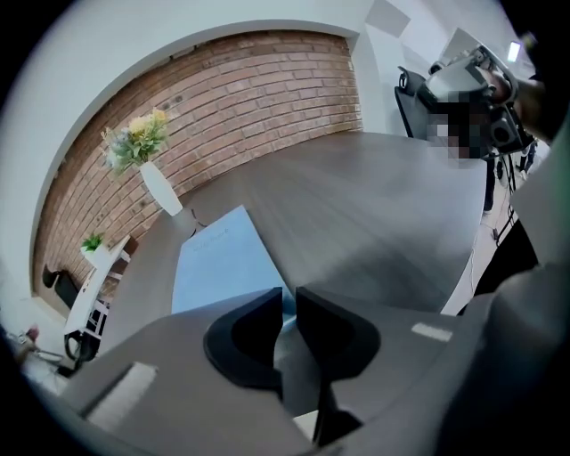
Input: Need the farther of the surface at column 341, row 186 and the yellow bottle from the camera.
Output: no yellow bottle visible
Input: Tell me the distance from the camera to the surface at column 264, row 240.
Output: around 18.8 cm
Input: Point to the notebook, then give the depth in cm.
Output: column 219, row 263, 15.1 cm
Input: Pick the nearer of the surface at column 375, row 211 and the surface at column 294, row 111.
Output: the surface at column 375, row 211
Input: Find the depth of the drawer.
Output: can't see any drawer
